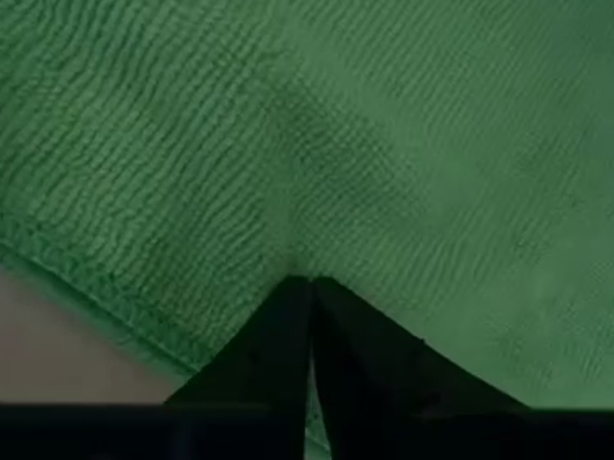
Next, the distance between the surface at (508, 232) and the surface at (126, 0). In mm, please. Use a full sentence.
The actual distance between the surface at (508, 232) and the surface at (126, 0) is close to 97 mm.

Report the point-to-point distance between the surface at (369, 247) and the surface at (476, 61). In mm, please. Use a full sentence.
The vector from the surface at (369, 247) to the surface at (476, 61) has a length of 49 mm.

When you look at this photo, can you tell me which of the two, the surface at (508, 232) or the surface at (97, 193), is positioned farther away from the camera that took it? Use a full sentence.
In this photo, of the surface at (508, 232) and the surface at (97, 193), the more distant one is the surface at (508, 232).

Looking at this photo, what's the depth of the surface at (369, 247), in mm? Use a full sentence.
Judging by eye, the surface at (369, 247) is 115 mm from the camera.

